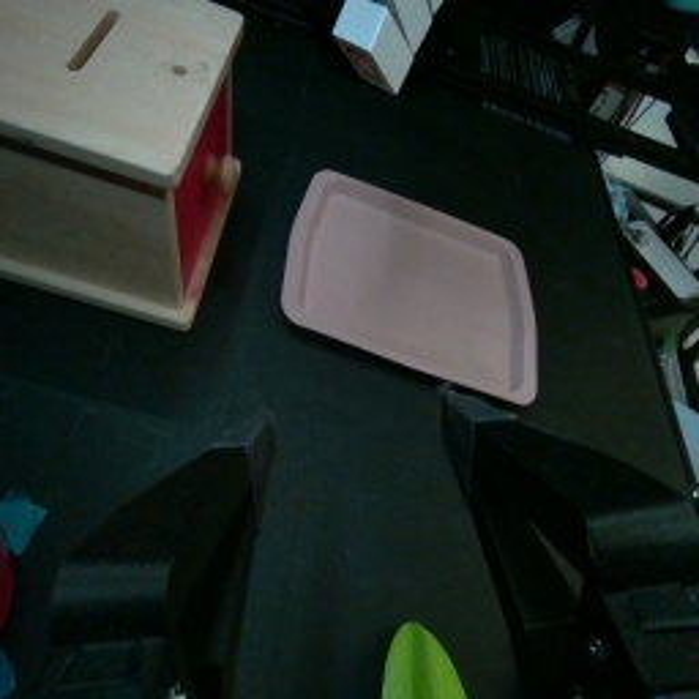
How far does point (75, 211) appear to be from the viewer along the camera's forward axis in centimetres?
26.2

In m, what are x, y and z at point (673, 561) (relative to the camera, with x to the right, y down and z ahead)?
(0.055, 0.027, 0.072)

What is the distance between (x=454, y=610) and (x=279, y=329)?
0.20 meters

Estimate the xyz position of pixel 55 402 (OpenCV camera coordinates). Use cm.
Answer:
(-19.2, 2.5, 27.6)

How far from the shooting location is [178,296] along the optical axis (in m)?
0.31

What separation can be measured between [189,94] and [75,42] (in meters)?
0.07

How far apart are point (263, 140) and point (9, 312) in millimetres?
249

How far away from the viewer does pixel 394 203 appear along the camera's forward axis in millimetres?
428

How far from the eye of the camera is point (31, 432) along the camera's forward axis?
26.5cm

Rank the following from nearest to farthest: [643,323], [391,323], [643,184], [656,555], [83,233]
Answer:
[656,555]
[83,233]
[391,323]
[643,323]
[643,184]

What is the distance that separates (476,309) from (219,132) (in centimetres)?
24.9

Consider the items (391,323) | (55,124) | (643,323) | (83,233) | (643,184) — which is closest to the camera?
(55,124)

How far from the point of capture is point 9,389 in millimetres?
274

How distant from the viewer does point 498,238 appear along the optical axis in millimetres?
443

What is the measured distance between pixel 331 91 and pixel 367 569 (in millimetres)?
408

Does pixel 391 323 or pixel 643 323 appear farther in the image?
pixel 643 323

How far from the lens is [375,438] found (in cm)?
31.9

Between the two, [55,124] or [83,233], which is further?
[83,233]

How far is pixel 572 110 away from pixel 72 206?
0.64m

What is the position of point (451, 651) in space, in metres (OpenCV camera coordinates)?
(0.063, 0.140, 0.266)

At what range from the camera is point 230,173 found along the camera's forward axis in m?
0.31

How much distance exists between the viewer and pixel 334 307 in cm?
36.1

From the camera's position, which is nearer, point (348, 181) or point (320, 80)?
point (348, 181)
